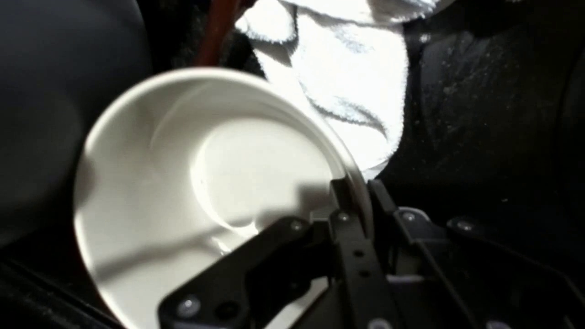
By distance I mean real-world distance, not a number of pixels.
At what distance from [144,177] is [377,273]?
15.9cm

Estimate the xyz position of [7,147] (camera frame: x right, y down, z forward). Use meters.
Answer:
(-0.103, -0.006, 0.120)

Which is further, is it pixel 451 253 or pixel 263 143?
pixel 263 143

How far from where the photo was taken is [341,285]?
0.09 metres

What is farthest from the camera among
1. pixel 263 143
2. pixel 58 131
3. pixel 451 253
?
pixel 263 143

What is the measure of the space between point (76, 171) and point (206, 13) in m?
0.12

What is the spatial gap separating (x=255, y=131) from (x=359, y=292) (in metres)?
0.15

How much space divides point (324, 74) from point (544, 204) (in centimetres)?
15.3

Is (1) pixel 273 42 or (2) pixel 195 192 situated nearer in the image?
(1) pixel 273 42

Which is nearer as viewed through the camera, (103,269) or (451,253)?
(451,253)

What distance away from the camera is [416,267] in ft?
0.34

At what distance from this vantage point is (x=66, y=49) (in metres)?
0.14

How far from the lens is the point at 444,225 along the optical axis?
21.9cm

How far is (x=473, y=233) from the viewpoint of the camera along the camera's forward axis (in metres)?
0.12

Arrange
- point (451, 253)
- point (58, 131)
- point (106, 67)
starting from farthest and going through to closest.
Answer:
point (106, 67) > point (58, 131) > point (451, 253)

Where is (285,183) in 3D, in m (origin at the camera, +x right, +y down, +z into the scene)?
(-0.006, 0.012, 0.220)

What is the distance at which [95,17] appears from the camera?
15.9cm

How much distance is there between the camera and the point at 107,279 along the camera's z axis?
177mm

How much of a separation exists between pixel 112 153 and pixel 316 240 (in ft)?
0.39

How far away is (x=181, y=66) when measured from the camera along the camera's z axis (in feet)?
0.75

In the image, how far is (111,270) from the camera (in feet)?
0.59

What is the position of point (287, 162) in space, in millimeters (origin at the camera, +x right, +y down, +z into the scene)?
(-5, -2, 215)

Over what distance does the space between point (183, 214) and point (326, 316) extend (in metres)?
0.16
